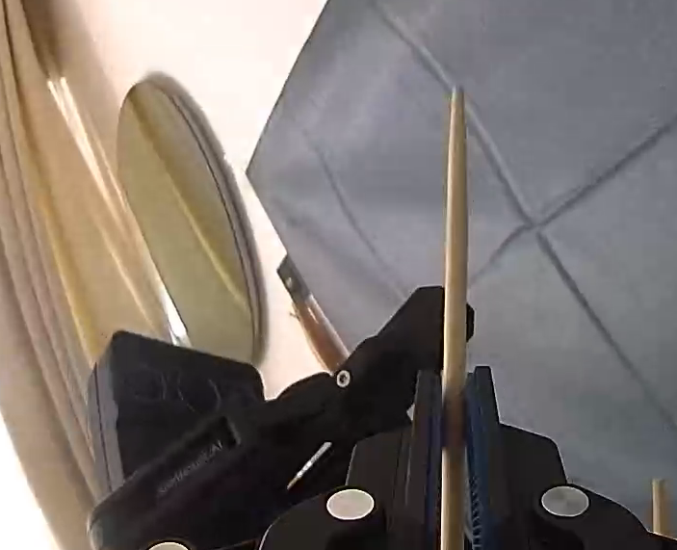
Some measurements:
[request] what is distance of the point at [229, 312] to the camera
Report lengths in cm. Number only.
[reply] 107.1
[request] Compare the depth of the point at [118, 17] and the point at [239, 46]; which is closer to the camera?
[reply] point at [239, 46]
[request] Which is further into the scene, the point at [156, 196] or the point at [390, 477]?
[reply] point at [156, 196]
[request] Could you estimate how far the point at [334, 256] is from the camera in cm? Number only.
[reply] 72.4
[request] Range to the point at [105, 523] in cm? Number only.
[reply] 19.6
[request] what's the real distance the point at [239, 46] to the point at [390, 477]
Report lengths in cm. Number only.
[reply] 74.3
